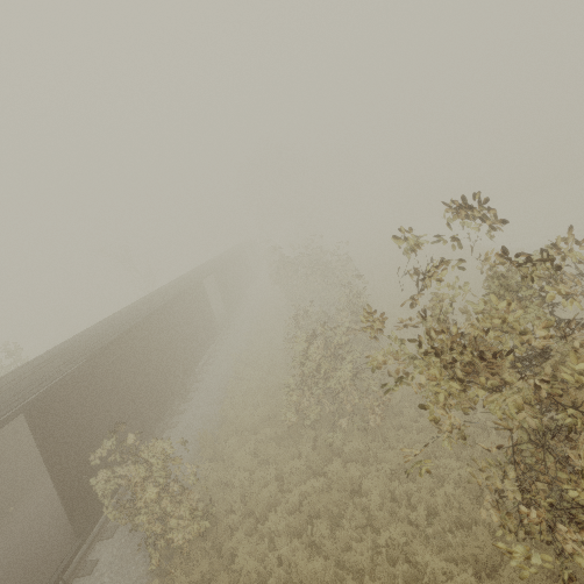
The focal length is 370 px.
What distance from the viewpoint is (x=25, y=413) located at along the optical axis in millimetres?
8292

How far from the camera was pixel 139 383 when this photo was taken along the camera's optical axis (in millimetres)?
13151

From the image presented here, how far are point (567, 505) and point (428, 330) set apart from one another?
359 centimetres

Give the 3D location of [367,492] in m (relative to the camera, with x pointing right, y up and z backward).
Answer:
(1.93, -5.20, -10.30)

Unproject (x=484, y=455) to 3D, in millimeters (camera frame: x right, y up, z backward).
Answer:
(4999, -4220, -10350)

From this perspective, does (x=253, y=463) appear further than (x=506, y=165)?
No

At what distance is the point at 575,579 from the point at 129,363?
475 inches

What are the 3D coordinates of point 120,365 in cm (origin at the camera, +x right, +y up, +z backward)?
(-568, -240, -1224)

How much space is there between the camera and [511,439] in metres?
5.77

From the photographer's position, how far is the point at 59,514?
1011 cm

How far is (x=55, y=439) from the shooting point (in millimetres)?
8967

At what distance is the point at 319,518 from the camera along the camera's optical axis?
10.2 meters

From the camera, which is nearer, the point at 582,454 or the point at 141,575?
the point at 582,454

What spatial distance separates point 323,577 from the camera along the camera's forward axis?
841cm

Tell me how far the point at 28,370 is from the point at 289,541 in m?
8.12

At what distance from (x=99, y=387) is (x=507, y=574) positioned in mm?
10438

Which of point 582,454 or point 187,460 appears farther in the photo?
point 187,460

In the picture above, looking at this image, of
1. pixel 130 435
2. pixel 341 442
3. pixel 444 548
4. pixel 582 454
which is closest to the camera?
pixel 582 454

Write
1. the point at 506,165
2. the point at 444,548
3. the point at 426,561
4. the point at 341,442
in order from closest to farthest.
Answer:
the point at 426,561
the point at 444,548
the point at 341,442
the point at 506,165

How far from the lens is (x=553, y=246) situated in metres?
5.32
